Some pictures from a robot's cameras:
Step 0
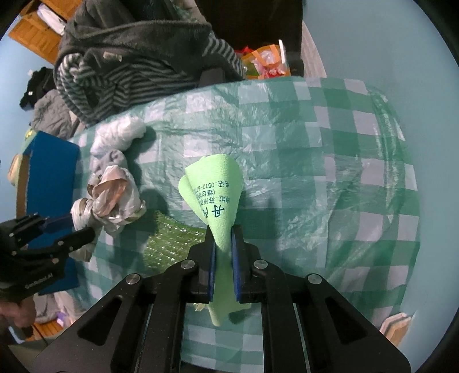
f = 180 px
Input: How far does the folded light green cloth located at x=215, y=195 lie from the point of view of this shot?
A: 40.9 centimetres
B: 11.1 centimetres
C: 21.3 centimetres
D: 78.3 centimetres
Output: B
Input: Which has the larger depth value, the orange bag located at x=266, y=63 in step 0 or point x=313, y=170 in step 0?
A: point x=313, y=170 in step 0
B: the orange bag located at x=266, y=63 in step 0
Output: B
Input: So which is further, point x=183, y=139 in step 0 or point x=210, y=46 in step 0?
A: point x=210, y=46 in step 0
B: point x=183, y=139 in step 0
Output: A
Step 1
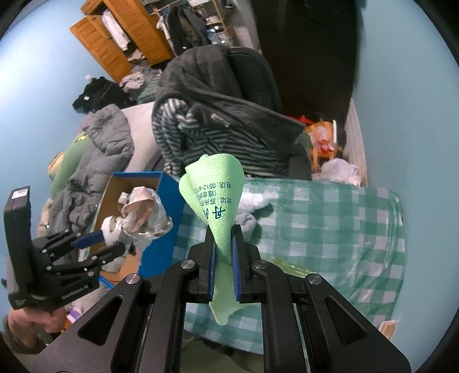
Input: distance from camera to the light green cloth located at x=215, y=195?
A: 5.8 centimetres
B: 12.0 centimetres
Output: B
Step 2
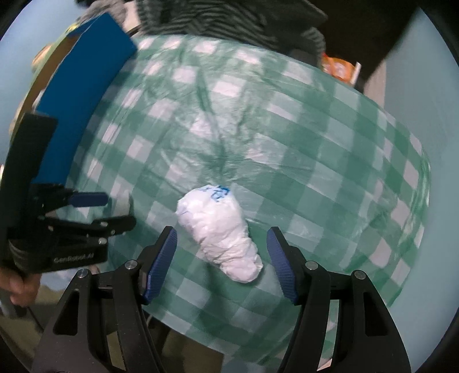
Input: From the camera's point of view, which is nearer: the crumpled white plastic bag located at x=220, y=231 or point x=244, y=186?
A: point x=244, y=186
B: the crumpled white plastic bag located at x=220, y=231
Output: B
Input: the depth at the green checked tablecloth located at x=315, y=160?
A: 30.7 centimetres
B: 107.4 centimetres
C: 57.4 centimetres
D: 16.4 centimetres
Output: D
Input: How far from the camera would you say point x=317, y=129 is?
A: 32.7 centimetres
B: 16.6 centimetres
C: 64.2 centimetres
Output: B
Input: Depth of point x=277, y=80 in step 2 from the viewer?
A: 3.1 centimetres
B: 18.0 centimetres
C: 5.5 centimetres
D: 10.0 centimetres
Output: B
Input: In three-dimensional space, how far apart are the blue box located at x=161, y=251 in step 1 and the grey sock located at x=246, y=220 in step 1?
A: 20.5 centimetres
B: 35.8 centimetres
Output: A
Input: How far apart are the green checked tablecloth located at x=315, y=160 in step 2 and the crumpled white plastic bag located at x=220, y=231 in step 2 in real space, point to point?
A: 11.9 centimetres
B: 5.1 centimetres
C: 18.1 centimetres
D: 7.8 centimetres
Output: A
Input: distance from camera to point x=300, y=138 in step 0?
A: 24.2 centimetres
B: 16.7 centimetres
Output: B
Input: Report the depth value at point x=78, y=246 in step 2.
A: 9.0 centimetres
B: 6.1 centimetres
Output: A
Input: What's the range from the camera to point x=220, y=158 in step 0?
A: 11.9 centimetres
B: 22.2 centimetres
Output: A
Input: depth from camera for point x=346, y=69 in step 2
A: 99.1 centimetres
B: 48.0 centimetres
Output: B
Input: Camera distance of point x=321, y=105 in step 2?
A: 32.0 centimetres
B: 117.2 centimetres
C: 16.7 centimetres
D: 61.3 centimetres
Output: C
